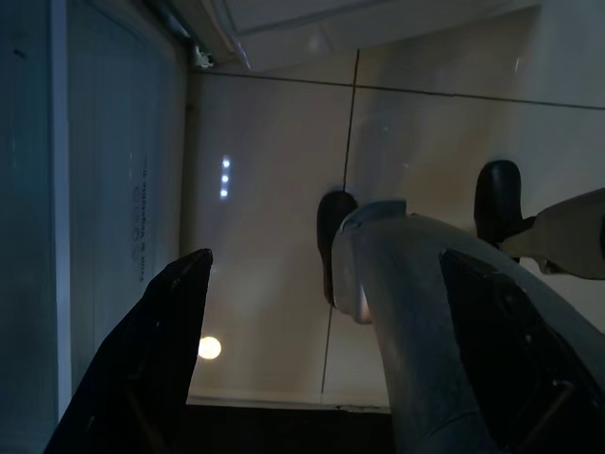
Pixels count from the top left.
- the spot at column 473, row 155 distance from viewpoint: 23.2 inches
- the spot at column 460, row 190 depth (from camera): 23.7 inches
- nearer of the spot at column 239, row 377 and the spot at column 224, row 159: the spot at column 224, row 159
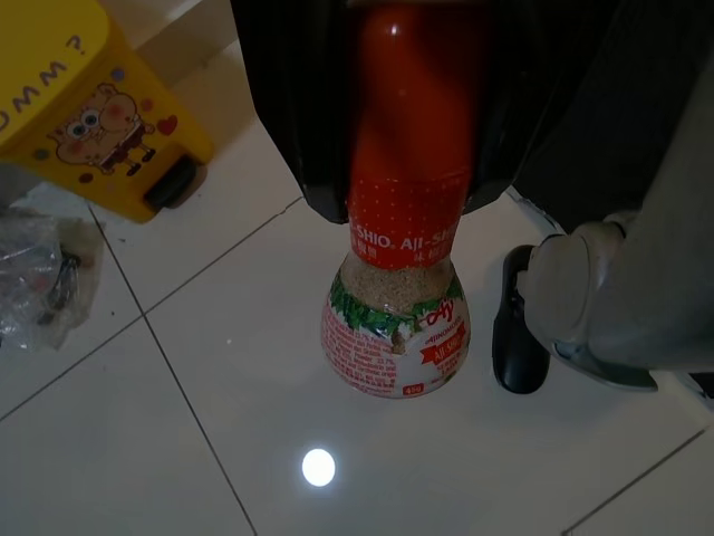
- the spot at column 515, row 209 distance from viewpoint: 23.3 inches
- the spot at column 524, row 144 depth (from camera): 2.7 inches
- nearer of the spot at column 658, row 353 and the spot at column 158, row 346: the spot at column 658, row 353
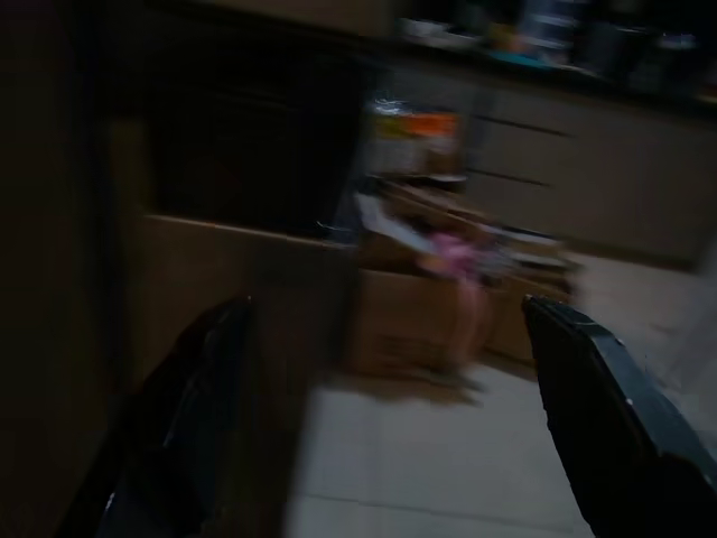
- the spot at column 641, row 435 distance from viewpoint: 2.6 inches
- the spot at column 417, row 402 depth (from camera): 33.7 inches
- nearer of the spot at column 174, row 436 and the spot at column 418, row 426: the spot at column 174, row 436
